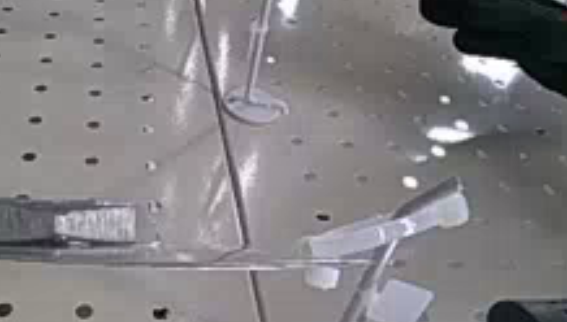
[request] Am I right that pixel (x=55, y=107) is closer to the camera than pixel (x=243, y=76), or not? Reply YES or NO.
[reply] YES
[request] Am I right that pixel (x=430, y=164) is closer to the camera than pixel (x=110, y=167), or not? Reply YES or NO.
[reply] NO
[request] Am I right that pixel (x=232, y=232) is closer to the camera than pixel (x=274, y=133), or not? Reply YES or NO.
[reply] YES
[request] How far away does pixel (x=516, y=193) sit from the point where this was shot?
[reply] 13.2 inches
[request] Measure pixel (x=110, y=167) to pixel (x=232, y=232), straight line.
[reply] 2.6 inches
